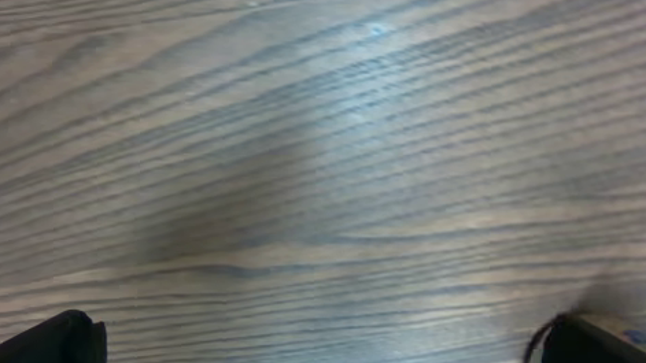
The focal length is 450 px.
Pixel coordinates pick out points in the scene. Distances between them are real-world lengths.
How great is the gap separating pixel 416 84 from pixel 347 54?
1.52 inches

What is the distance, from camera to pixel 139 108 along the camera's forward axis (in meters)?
0.224

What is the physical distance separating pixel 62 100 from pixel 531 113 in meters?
0.242

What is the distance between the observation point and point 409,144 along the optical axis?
0.233 meters

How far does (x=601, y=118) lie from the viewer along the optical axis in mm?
237

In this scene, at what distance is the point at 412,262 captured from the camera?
0.238 meters

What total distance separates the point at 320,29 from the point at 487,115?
3.84 inches

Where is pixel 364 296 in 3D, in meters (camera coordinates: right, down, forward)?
(0.022, 0.061, 0.239)

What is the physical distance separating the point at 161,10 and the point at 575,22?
0.213 metres

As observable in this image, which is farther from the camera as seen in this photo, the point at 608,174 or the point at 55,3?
the point at 608,174

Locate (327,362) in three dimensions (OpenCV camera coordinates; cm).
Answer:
(0.2, 9.8, 24.1)

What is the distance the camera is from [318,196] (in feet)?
0.764

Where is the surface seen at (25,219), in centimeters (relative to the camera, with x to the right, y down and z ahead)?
(-15.4, 2.0, 22.5)

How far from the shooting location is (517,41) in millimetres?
232

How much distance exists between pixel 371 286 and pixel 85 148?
0.165 m

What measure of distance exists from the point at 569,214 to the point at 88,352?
0.236 m

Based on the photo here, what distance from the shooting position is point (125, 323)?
233mm

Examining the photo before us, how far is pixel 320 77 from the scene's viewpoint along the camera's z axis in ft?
0.747

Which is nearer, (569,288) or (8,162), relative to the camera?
(8,162)

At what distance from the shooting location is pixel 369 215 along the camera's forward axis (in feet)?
0.771
